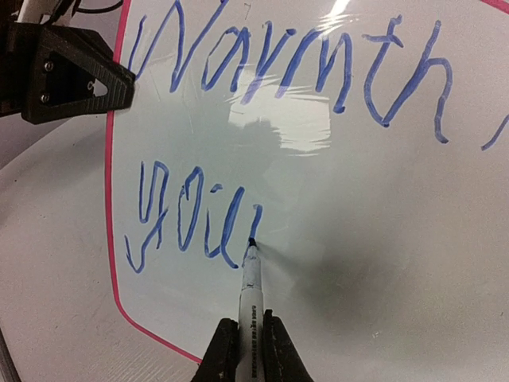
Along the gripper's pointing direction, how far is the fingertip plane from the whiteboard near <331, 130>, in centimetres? about 5.1 cm
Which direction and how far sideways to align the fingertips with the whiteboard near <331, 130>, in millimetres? right: 34 mm
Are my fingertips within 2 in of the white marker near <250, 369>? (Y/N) Y
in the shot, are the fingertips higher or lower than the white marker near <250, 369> higher
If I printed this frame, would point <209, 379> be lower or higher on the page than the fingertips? lower
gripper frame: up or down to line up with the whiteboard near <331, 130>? up
